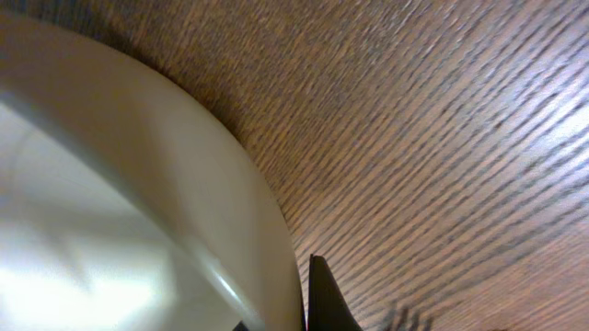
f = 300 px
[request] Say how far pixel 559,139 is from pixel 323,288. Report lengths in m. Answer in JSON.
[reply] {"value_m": 0.081}
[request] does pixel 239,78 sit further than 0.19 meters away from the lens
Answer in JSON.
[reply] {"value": false}
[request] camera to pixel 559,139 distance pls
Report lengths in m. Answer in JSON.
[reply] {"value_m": 0.086}
